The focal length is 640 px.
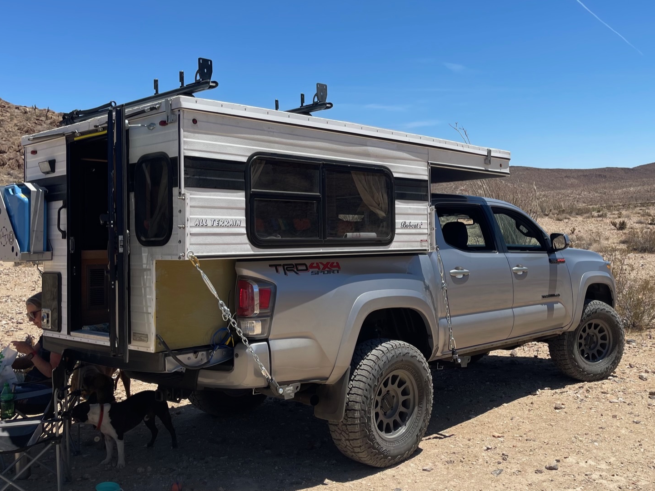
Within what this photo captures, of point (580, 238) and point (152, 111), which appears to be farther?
point (580, 238)

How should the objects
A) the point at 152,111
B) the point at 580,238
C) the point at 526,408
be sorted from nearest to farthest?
the point at 152,111
the point at 526,408
the point at 580,238

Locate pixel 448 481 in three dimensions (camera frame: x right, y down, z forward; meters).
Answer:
(0.88, 1.71, 4.64)

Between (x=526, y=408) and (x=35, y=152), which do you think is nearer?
(x=35, y=152)

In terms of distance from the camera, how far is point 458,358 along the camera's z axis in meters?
5.69

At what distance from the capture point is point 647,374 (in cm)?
747

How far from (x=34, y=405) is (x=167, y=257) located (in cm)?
194

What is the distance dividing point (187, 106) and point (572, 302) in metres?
4.83

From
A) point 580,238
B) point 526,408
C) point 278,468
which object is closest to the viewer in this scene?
point 278,468

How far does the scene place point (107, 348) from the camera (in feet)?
14.2

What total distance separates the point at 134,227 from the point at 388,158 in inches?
82.4

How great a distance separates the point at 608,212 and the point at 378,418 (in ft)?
133

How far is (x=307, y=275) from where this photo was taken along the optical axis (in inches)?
177

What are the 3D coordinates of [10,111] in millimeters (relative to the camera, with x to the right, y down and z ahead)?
(-19787, -8347, 39839)

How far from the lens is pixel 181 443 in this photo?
5459 mm

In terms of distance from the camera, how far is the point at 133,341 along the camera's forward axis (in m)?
4.20

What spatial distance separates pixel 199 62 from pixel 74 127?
1087 mm

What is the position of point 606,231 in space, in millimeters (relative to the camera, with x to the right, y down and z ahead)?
(11471, -581, 26386)

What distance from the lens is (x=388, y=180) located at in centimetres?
517

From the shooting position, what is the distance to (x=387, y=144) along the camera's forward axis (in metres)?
5.16

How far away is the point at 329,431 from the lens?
16.9ft

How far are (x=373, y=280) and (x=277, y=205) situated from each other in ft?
3.33

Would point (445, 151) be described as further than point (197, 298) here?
Yes
